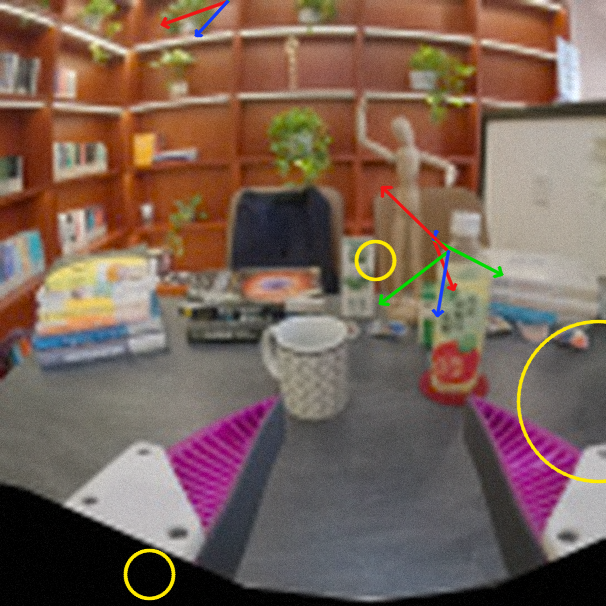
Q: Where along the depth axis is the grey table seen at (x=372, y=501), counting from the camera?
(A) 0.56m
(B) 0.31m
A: (B)
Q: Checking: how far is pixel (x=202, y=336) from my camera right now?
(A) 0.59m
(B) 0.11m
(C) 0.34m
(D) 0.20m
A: (A)
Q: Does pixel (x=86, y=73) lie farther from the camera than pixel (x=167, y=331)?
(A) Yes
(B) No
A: (A)
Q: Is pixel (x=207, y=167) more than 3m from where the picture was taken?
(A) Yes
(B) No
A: (B)
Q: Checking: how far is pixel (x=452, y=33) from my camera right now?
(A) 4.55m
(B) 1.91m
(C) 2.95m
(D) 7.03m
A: (B)
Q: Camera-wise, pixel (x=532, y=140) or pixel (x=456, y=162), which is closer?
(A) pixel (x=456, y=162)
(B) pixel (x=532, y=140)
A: (B)
